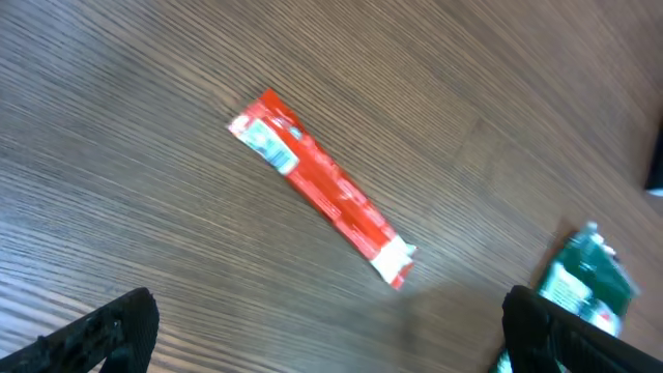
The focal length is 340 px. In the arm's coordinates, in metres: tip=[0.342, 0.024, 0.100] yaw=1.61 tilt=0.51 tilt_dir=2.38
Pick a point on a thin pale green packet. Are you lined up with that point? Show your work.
Thin pale green packet: at (585, 283)
Going straight down, the gripper lands at: (259, 223)
Error right in the image ≈ 0.308 m
Error up in the image ≈ -0.080 m
Image right, in the arm's axes = (cos(yaw), sin(yaw)) = (cos(1.61), sin(1.61)) = (-0.039, 0.999)
Image up, in the arm's axes = (-sin(yaw), cos(yaw)) = (-0.999, -0.039)
Move = error right × image right + error up × image up = 0.308 × (-0.039, 0.999) + (-0.080) × (-0.999, -0.039) = (0.068, 0.311) m
New position = tip + move = (0.342, 0.024) + (0.068, 0.311) = (0.410, 0.335) m
Length of the move = √(0.068² + 0.311²) = 0.318 m
Lined up (within 0.02 m)? 0.318 ≥ 0.02, so no
